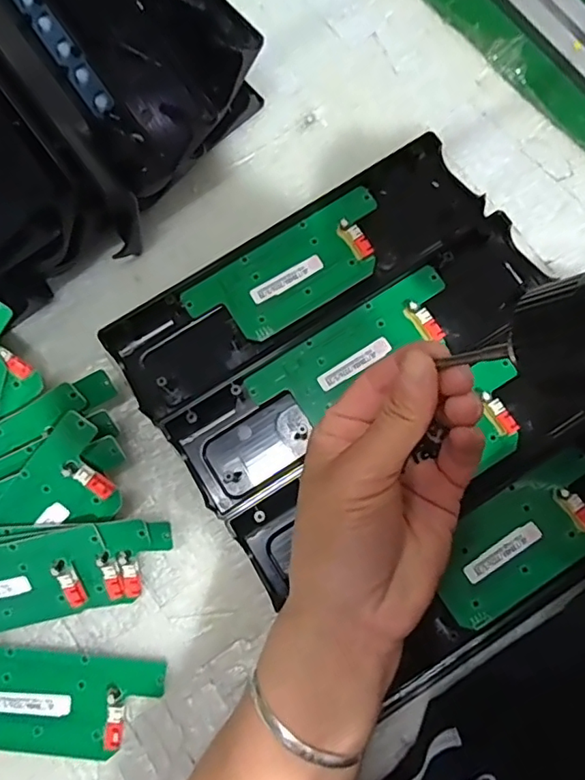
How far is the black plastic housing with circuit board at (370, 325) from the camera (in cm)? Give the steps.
Edges: (169, 439), (510, 226)
Real size ≈ 24.7 cm
Size in pixels = √((510 - 169)² + (439 - 226)²) = 402 px
Focal length ≈ 540 px
Depth = focal length · real size / size in pixels = 540 · 24.7 / 402 = 33.2 cm
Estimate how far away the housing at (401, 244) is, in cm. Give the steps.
Edges: (126, 379), (461, 182)
Real size ≈ 24.6 cm
Size in pixels = √((461 - 126)² + (379 - 182)²) = 389 px
Depth = focal length · real size / size in pixels = 540 · 24.6 / 389 = 34.1 cm
